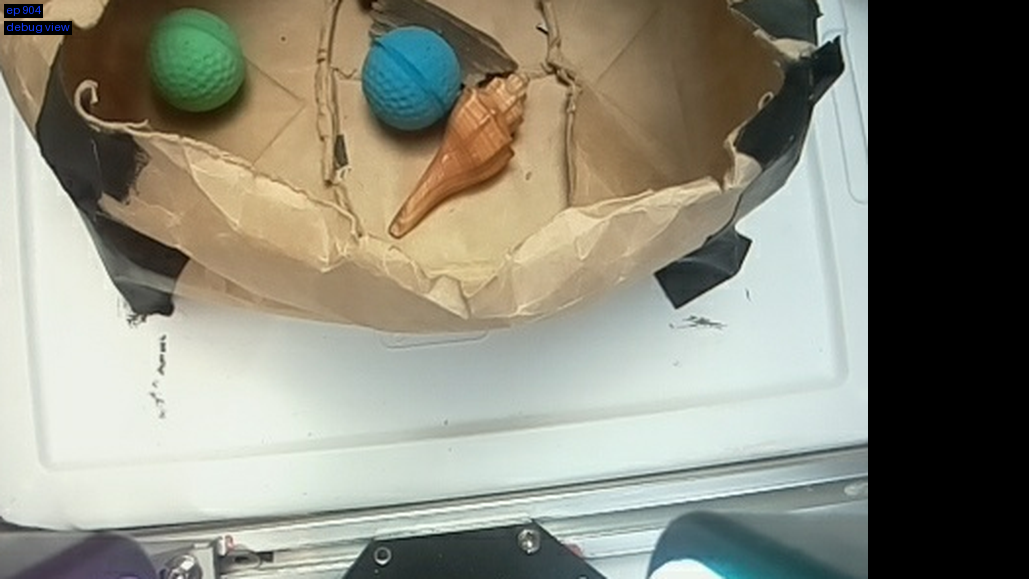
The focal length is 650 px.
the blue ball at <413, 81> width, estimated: 4.0 cm
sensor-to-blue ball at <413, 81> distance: 25.1 cm
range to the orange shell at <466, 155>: 26.9 cm
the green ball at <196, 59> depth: 25.3 cm
